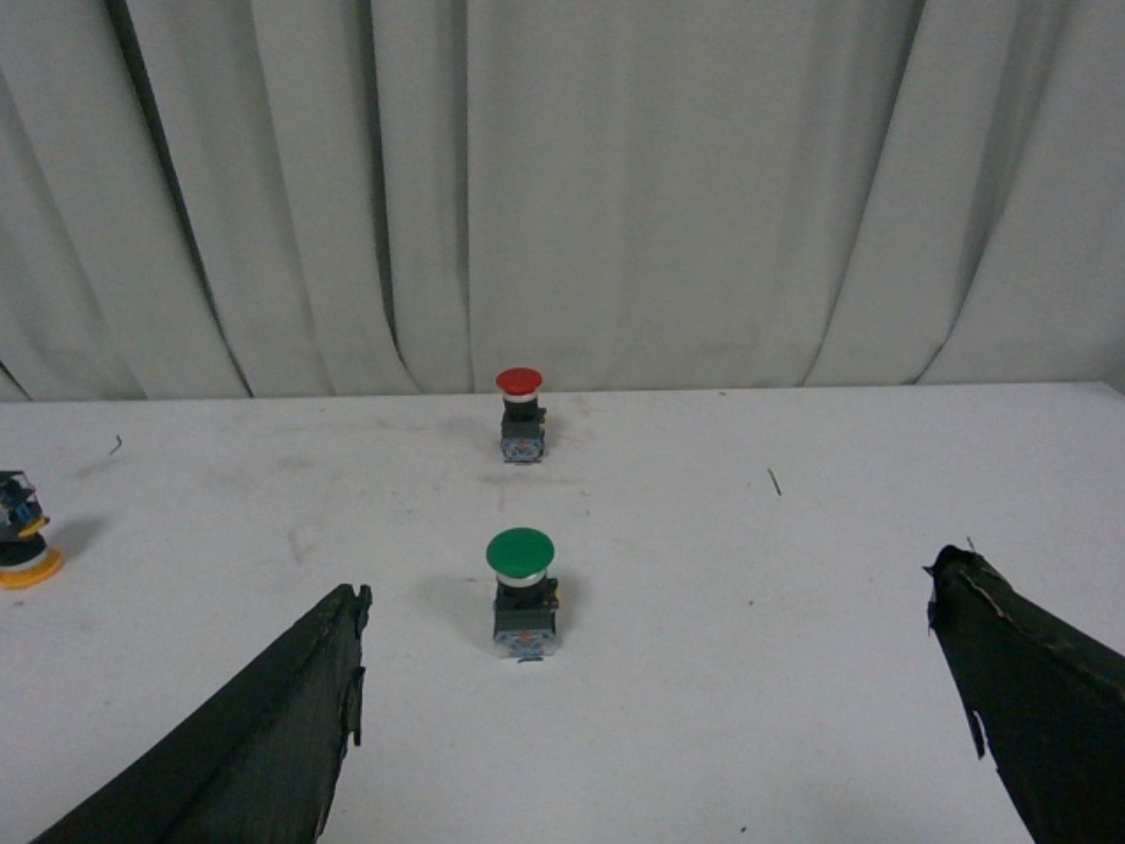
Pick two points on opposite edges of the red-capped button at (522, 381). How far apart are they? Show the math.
Real size ~ 3.8 cm
Edge pixels: (496, 381), (542, 381)
Size in pixels = 542 - 496 = 46 px
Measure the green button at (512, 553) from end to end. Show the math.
Real size ~ 3.7 cm
Edge pixels: (487, 553), (552, 553)
Size in pixels = 552 - 487 = 65 px
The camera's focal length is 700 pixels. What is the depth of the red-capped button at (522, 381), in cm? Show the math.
Distance from the camera = focal length * real size / size in pixels = 700 * 3.8 / 46 = 57.8 cm
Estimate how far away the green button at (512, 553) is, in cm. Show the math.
Distance from the camera = focal length * real size / size in pixels = 700 * 3.7 / 65 = 39.8 cm
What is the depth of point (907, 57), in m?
0.534
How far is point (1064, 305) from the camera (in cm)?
65.1
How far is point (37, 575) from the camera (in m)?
0.493
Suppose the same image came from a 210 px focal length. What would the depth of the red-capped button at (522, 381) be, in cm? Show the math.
Distance from the camera = focal length * real size / size in pixels = 210 * 3.8 / 46 = 17.3 cm
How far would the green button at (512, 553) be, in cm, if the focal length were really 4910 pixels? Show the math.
Distance from the camera = focal length * real size / size in pixels = 4910 * 3.7 / 65 = 279.5 cm
